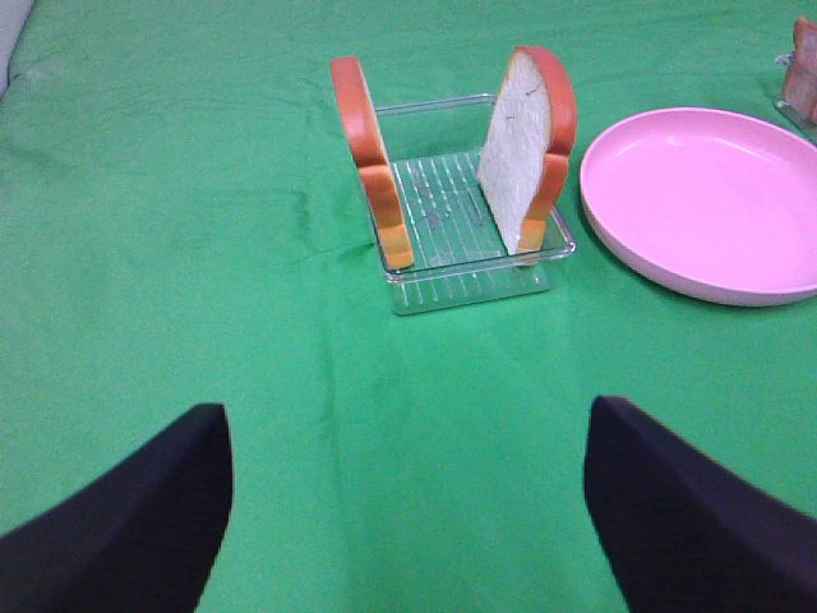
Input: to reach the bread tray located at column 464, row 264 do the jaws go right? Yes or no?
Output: Yes
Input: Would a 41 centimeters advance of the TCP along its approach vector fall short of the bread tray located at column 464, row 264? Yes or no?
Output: No
